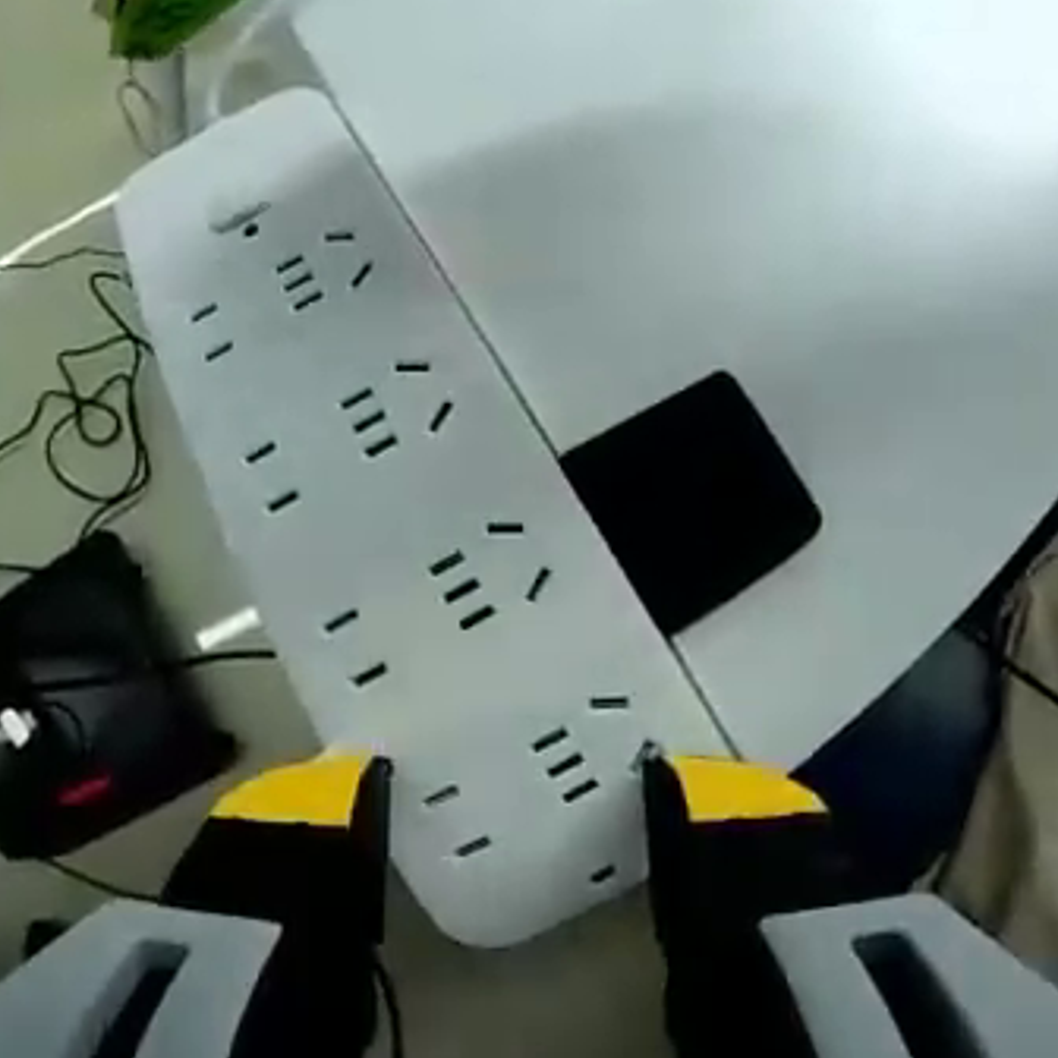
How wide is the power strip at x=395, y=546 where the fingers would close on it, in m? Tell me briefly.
About 0.071 m.

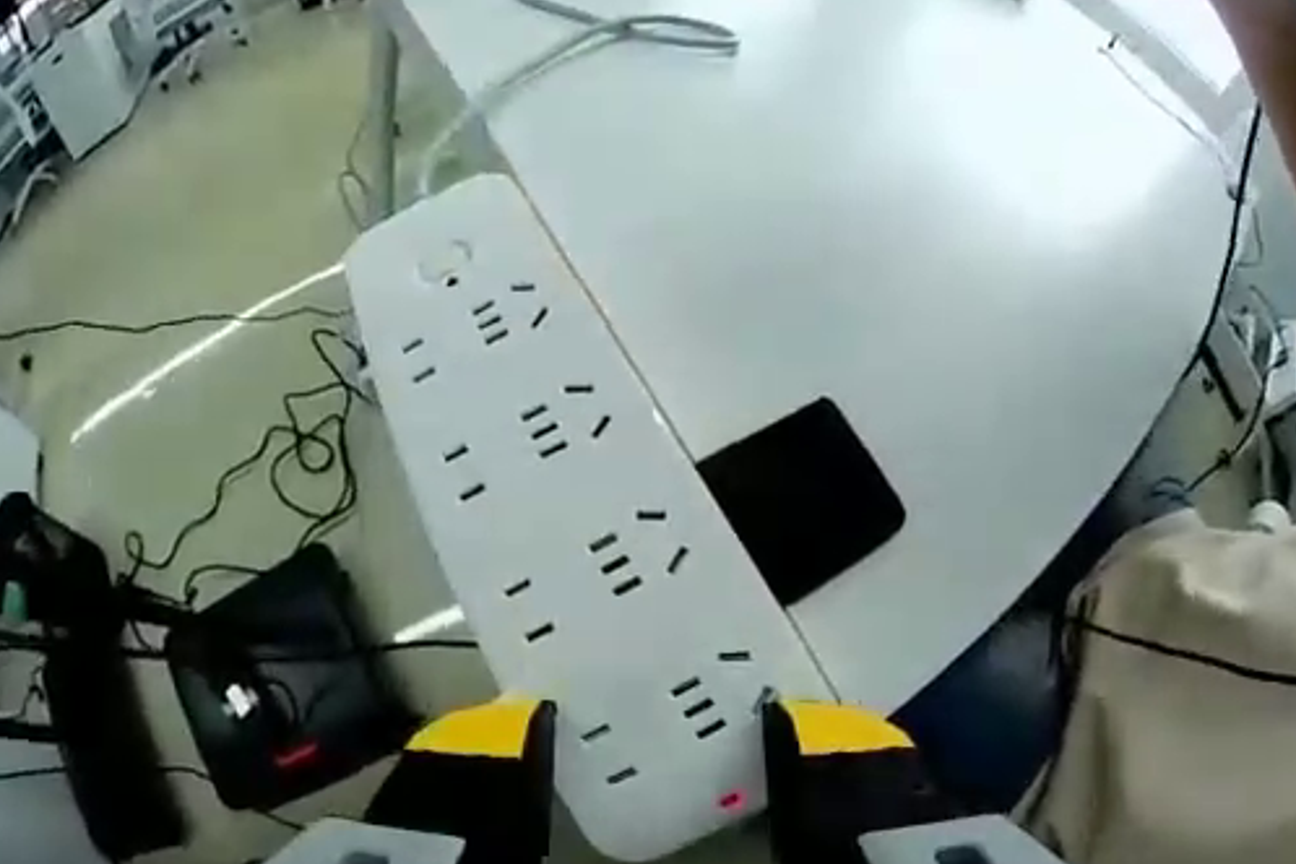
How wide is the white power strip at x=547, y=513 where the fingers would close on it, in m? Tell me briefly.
About 0.072 m.

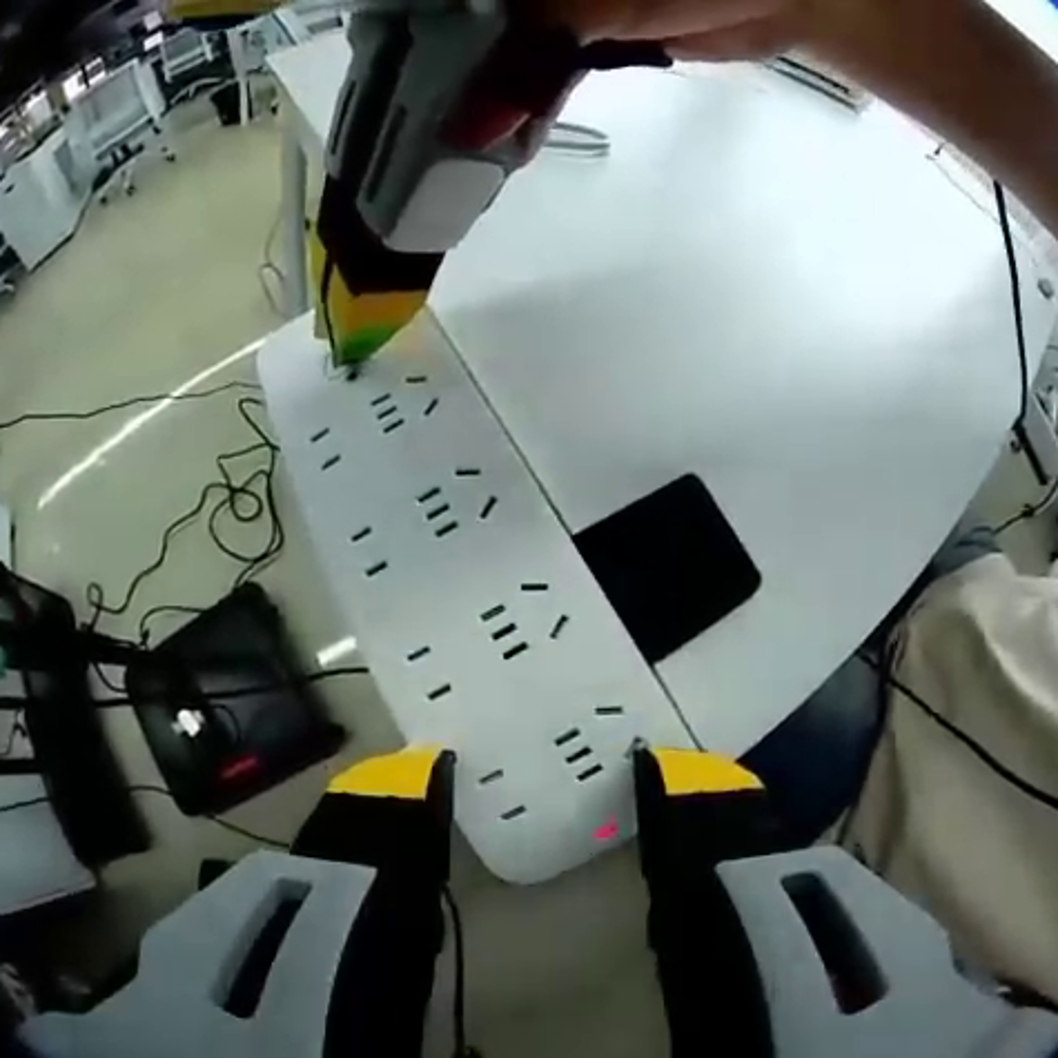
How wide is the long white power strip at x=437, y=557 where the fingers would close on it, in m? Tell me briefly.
About 0.070 m.

